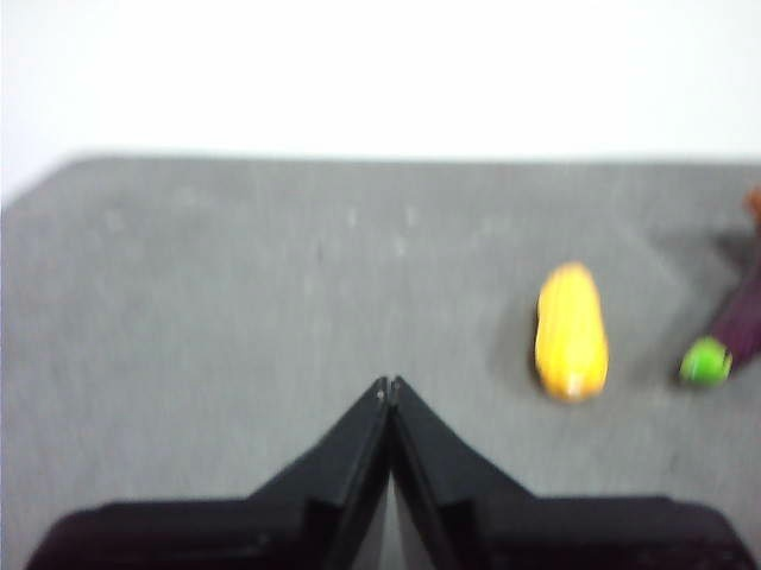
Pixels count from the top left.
- So that the arms' paths don't cross, which object should the right-hand arm in the image handle, the eggplant at pixel column 730, row 339 or the corn cob at pixel column 570, row 331? Return JSON.
- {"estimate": "the eggplant"}
- If this photo were printed on thin paper and held up to a light, would the corn cob at pixel column 570, row 331 look to the left or right of the eggplant at pixel column 730, row 339 when seen from the front? Return JSON.
- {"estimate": "left"}
